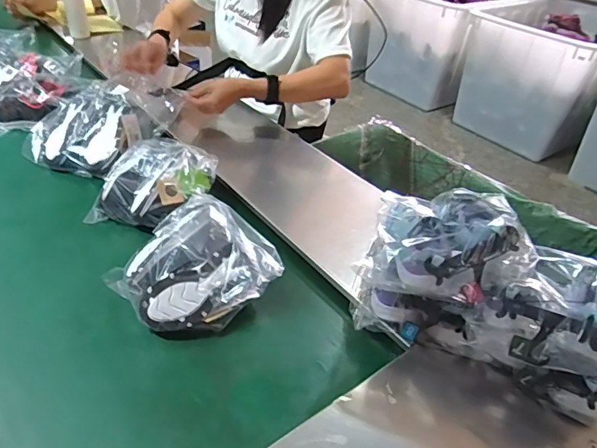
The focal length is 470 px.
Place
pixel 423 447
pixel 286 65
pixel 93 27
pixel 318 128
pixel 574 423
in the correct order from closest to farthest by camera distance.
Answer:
pixel 423 447 → pixel 574 423 → pixel 286 65 → pixel 318 128 → pixel 93 27

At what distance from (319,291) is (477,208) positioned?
26.7cm

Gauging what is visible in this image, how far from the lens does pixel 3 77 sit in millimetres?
1126

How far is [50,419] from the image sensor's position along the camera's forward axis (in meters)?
0.527

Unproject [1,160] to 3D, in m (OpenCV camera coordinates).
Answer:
(-0.634, -0.135, 0.963)

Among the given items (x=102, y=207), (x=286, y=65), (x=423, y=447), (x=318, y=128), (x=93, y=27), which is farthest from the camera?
(x=93, y=27)

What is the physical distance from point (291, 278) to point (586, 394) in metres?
0.406

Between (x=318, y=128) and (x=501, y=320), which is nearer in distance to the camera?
(x=501, y=320)

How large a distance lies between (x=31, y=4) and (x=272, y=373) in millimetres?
1790

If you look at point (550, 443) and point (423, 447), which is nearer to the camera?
point (423, 447)

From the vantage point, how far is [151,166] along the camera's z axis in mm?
837

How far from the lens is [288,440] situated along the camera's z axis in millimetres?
510

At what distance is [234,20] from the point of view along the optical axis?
3.951 ft

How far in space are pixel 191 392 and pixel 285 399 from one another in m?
0.117

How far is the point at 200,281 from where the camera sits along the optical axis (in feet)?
2.094

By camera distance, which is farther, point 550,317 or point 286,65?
point 286,65

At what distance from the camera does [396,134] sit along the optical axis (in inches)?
52.95

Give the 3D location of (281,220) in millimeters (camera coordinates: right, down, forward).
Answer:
(-50, -9, 1374)

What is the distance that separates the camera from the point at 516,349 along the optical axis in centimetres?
54.4

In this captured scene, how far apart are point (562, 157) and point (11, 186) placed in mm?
2536

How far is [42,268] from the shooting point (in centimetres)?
71.0

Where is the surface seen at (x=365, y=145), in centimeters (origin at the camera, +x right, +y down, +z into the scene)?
(19.4, -22.7, 136.7)

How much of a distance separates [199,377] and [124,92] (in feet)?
2.251
